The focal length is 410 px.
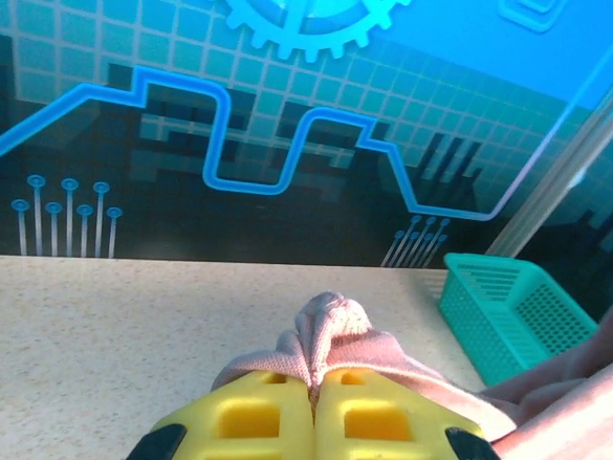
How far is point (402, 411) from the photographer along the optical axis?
0.068 meters

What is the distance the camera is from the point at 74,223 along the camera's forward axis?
1.835 feet

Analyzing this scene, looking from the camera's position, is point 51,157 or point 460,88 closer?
point 51,157

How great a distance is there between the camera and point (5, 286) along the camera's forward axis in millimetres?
516

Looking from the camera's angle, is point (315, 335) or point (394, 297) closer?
point (315, 335)

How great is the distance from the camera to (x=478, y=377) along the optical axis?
2.189ft

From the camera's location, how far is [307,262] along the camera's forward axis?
2.469 feet

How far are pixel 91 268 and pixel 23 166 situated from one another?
6.54 inches

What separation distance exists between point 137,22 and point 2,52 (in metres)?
0.138

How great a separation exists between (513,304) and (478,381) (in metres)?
0.253

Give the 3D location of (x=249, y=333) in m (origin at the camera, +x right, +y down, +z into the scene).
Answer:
(-0.081, 0.149, 0.587)

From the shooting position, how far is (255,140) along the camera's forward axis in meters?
0.569

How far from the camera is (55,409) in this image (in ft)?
1.389

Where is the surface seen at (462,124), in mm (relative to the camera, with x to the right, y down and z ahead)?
(255, -173, 664)

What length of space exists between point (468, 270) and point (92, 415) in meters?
0.651

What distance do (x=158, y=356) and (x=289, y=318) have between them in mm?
206

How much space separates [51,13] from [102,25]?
1.78 inches

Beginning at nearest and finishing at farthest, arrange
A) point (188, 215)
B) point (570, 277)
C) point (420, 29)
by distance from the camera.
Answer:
1. point (420, 29)
2. point (188, 215)
3. point (570, 277)

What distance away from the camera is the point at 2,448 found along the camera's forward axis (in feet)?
1.258

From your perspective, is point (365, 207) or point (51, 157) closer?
point (51, 157)

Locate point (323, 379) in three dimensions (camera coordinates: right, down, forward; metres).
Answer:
(0.003, 0.029, 0.079)

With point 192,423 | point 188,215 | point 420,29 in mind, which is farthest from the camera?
point 188,215

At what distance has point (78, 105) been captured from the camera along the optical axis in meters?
0.470
